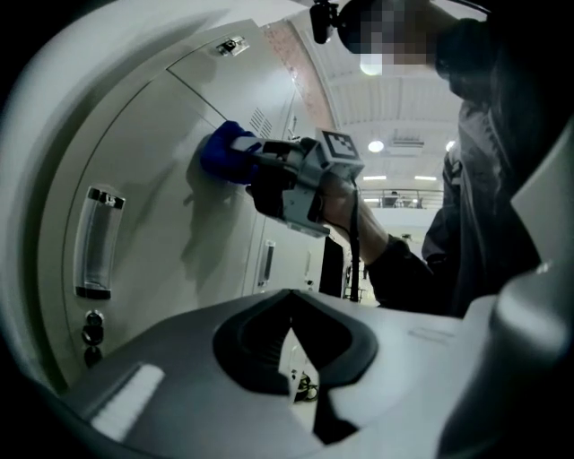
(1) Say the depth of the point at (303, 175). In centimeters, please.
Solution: Around 15.8 cm.
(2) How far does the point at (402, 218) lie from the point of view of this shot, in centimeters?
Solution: Around 307.4 cm.
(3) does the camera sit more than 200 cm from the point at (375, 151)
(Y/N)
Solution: Y.
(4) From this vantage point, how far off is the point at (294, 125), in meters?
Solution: Around 0.374 m.
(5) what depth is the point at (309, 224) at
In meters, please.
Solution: Around 0.165 m.
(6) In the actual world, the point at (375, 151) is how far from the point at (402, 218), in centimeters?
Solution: Around 224.3 cm.
